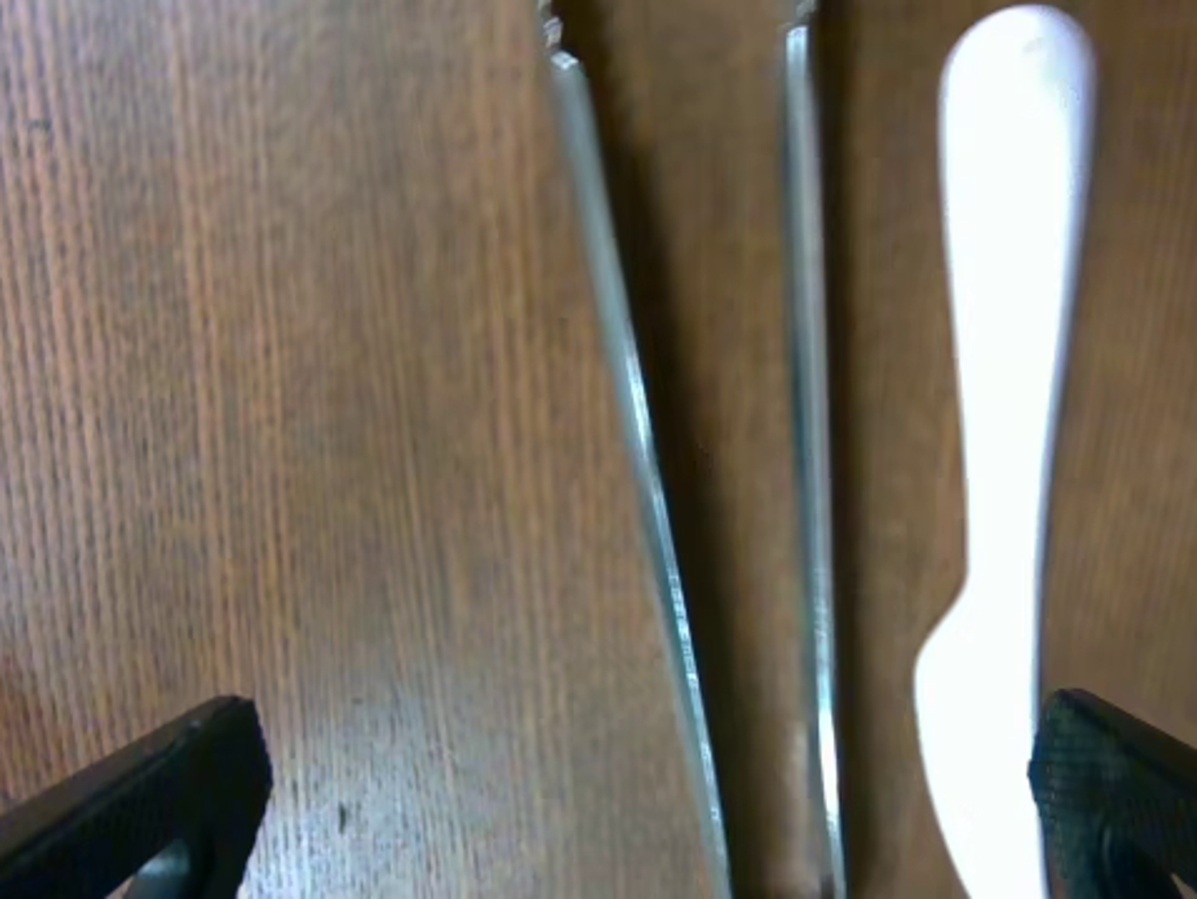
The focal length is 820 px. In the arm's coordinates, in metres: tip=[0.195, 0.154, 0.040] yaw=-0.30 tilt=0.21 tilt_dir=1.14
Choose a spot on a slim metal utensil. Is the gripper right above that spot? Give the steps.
Slim metal utensil: pixel (579, 126)
Where the gripper would land: (642, 566)
Gap right in the picture ≈ -0.010 m
Gap up in the picture ≈ 0.073 m
Picture right, in the arm's axes = (cos(yaw), sin(yaw)) = (cos(-0.30), sin(-0.30)) = (0.955, -0.296)
Picture up, in the arm's axes = (-sin(yaw), cos(yaw)) = (0.296, 0.955)
Move = gap right * picture right + gap up * picture up = -0.010 * (0.955, -0.296) + 0.073 * (0.296, 0.955) = (0.012, 0.073) m
New position = tip + move = (0.195, 0.154) + (0.012, 0.073) = (0.207, 0.227) m
Distance to move = sqrt(0.012^2 + 0.073^2) = 0.074 m
Lined up (within 0.02 m)? 0.074 >= 0.02, so no
